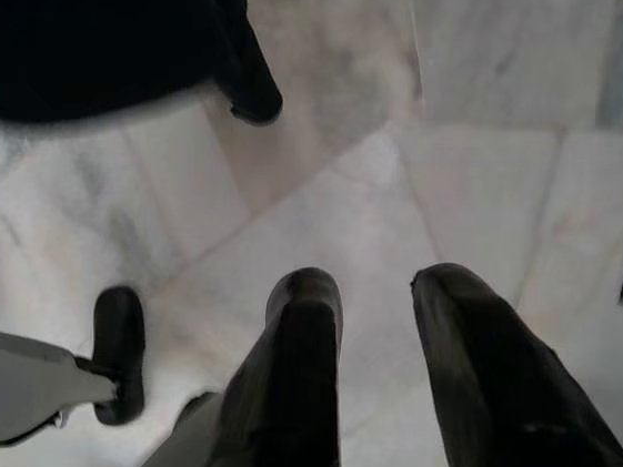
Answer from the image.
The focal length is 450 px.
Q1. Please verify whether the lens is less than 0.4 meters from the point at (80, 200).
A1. No.

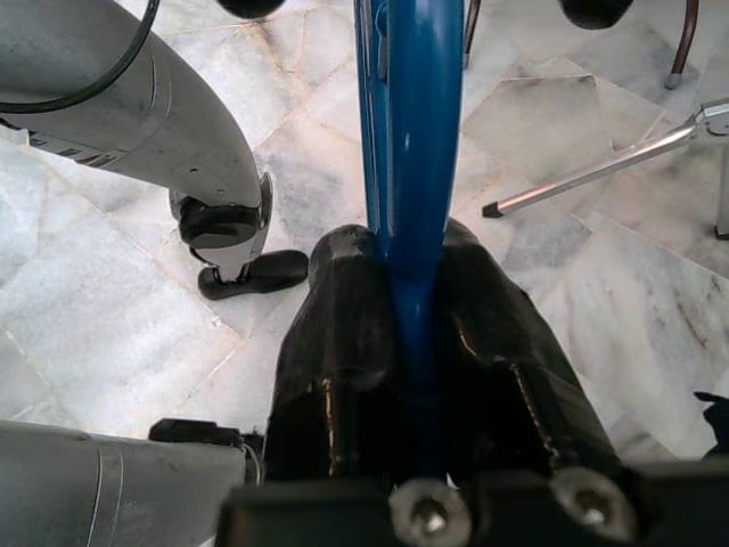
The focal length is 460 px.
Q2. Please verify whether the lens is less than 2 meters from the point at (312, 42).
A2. Yes.

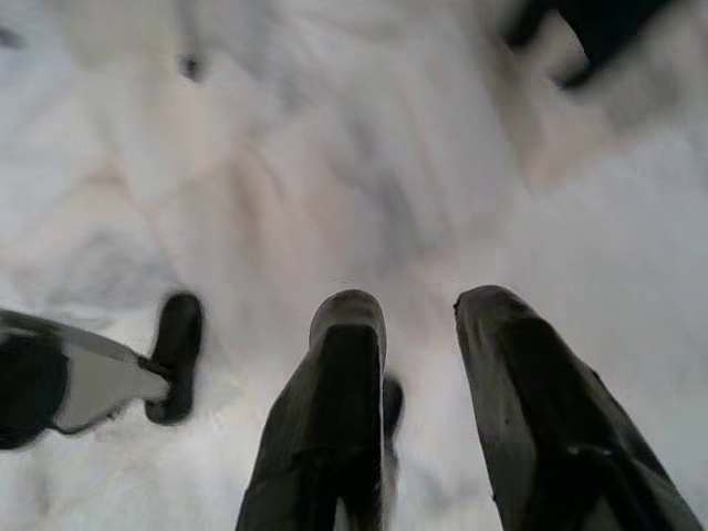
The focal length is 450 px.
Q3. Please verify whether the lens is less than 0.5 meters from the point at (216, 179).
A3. No.

